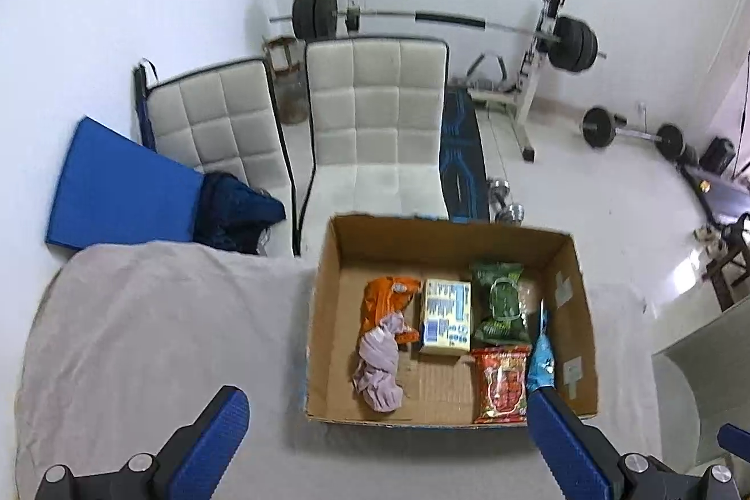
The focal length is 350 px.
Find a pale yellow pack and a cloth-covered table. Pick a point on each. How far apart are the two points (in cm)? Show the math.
Pale yellow pack: at (445, 325), depth ≈ 43.5 cm
Cloth-covered table: at (155, 345), depth ≈ 45.0 cm
Gap across the image ≈ 42.9 cm
Depth gap = 45.0 - 43.5 = 1.5 cm
Distance = √(gap across the image² + depth gap²) = √(42.9² + 1.5²) = 42.9 cm
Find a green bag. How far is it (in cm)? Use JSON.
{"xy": [501, 311], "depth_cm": 44.0}
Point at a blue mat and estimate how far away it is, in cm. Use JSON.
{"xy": [121, 191], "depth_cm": 63.7}
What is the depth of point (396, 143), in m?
1.060
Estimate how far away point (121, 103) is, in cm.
62.8
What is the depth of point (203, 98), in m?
0.756
